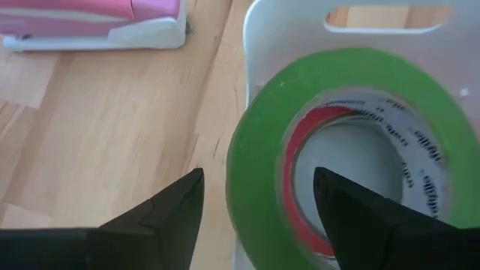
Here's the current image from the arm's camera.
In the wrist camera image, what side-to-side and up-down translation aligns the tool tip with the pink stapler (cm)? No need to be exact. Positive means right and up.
[-15, 7]
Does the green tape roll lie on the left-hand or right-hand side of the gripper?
right
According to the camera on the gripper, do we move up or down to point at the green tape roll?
up
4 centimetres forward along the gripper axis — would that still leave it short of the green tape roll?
no
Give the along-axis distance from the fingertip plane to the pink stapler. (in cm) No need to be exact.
10
